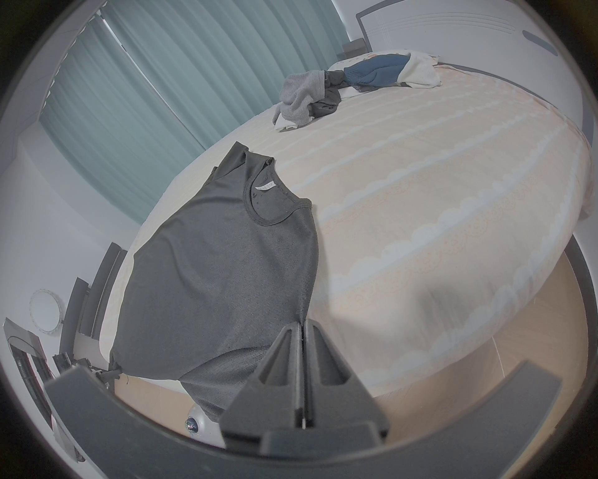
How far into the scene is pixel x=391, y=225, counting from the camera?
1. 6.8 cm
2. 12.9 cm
2. 12.9 cm
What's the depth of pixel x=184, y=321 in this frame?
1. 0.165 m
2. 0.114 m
1. 0.165 m
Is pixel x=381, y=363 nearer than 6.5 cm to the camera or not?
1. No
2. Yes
1. No
